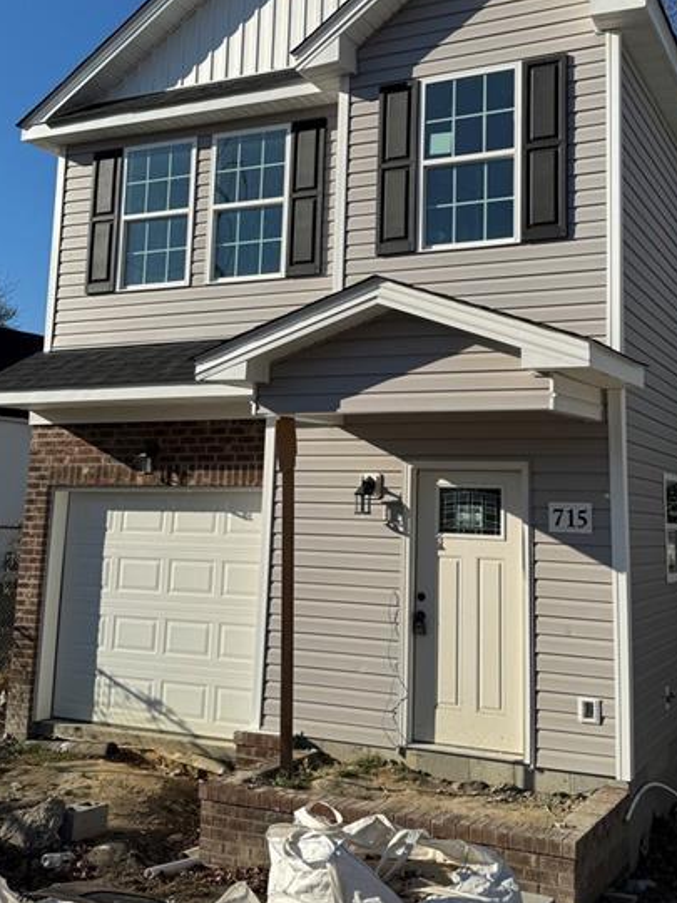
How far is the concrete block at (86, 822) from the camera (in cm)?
688.7
